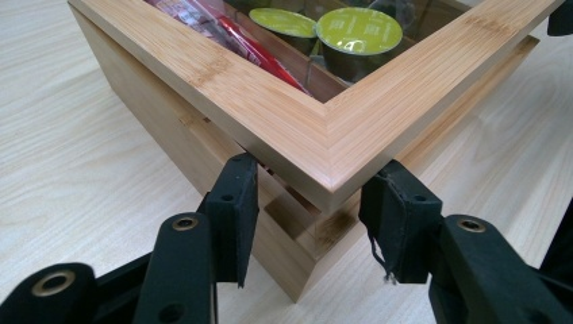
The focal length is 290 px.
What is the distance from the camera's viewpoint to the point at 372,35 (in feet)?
0.581

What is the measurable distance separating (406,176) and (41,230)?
0.209 metres

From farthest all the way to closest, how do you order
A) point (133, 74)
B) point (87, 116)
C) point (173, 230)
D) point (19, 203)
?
point (87, 116) > point (19, 203) > point (133, 74) > point (173, 230)

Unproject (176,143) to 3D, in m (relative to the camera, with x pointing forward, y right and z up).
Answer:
(0.171, -0.064, 0.011)

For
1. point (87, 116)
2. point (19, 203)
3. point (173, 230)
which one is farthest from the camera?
point (87, 116)

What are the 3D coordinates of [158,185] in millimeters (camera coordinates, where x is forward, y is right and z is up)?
(200, -87, -16)

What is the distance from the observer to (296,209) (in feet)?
0.318

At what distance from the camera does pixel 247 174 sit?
0.083 m

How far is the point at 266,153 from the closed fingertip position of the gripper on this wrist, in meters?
0.033

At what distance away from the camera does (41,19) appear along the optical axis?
30.7 centimetres

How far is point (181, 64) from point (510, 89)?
0.318 m

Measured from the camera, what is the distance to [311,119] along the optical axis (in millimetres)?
87

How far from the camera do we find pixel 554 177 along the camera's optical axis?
226 millimetres

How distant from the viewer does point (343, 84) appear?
158 millimetres

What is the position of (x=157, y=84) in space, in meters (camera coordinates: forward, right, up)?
(0.143, -0.063, 0.038)

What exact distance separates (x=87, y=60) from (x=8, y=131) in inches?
3.69

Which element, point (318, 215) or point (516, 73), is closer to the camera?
point (318, 215)

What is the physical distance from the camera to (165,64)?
10.7cm

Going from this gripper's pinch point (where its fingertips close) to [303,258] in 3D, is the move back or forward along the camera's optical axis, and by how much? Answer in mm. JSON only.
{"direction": "back", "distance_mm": 18}

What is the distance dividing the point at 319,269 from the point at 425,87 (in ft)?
0.250

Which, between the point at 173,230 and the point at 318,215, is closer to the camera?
the point at 173,230

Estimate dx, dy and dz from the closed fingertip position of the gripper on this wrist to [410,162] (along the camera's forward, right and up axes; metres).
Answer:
(0.005, 0.041, 0.007)

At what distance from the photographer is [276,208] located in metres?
0.099

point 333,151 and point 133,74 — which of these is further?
point 133,74

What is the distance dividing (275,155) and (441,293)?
0.053m

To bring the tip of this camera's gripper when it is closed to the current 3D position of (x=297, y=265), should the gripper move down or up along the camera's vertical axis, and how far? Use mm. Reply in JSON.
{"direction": "down", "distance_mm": 29}

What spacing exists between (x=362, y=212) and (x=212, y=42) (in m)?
0.087
